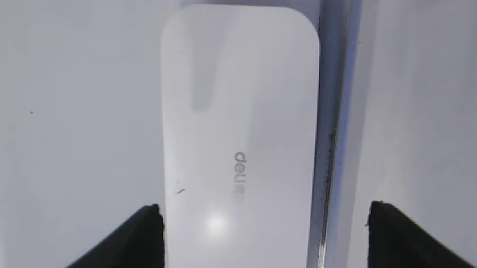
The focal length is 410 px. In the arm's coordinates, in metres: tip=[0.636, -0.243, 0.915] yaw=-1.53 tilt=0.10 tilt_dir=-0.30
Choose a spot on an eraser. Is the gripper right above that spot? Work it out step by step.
Eraser: at (238, 184)
Spot straight below the gripper: (258, 156)
Gap right in the image ≈ -0.009 m
Gap up in the image ≈ -0.014 m
Image right, in the arm's axes = (cos(yaw), sin(yaw)) = (cos(-1.53), sin(-1.53)) = (0.041, -0.999)
Image up, in the arm's axes = (-sin(yaw), cos(yaw)) = (0.999, 0.041)
Move = gap right × image right + gap up × image up = -0.009 × (0.041, -0.999) + (-0.014) × (0.999, 0.041) = (-0.014, 0.008) m
Goal = tip + move = (0.636, -0.243) + (-0.014, 0.008) = (0.622, -0.235) m
Length of the move = √((-0.014)² + 0.008²) = 0.016 m
Lined up (within 0.02 m)? 0.016 < 0.02, so yes
